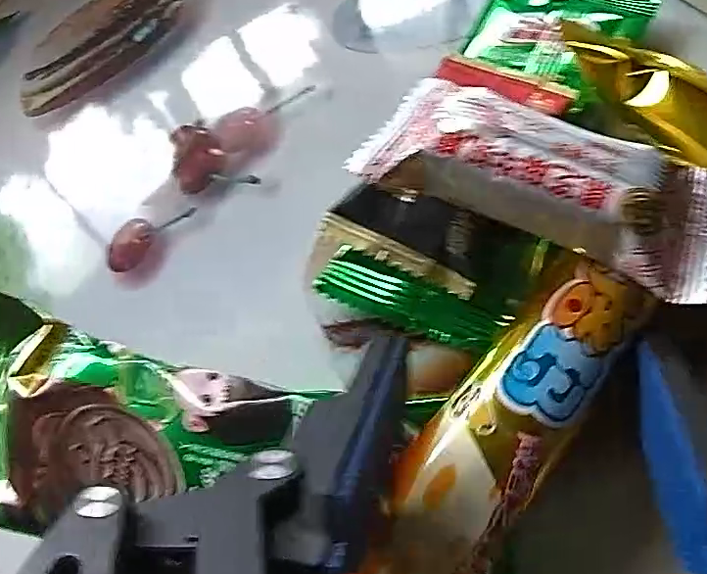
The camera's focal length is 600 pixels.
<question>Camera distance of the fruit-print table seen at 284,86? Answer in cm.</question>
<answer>19.6</answer>
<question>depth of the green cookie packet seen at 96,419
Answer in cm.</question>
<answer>11.9</answer>
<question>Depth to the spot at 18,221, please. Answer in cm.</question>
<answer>20.7</answer>
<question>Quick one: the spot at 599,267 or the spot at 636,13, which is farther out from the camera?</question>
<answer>spot at 636,13</answer>
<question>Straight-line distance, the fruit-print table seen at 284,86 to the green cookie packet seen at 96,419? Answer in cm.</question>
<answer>12.6</answer>
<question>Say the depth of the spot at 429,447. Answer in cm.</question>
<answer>10.4</answer>
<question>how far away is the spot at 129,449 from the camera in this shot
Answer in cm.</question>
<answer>11.6</answer>
